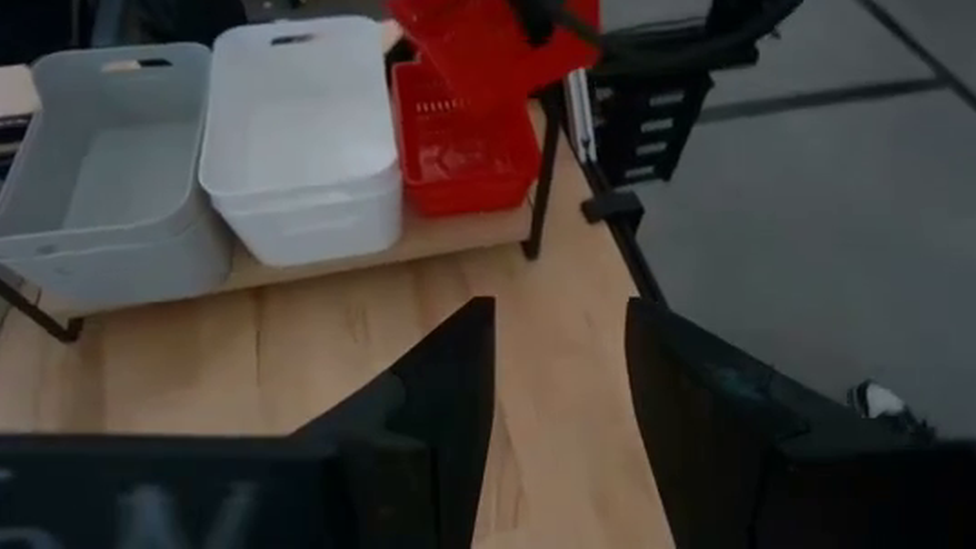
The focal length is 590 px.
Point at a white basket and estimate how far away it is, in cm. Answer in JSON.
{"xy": [298, 133], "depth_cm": 52.6}
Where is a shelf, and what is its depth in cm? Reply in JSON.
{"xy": [388, 246], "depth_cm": 48.9}
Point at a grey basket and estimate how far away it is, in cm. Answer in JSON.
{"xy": [104, 168], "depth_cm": 51.2}
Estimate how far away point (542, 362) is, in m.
0.495
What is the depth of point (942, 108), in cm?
202.5
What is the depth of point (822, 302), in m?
1.516
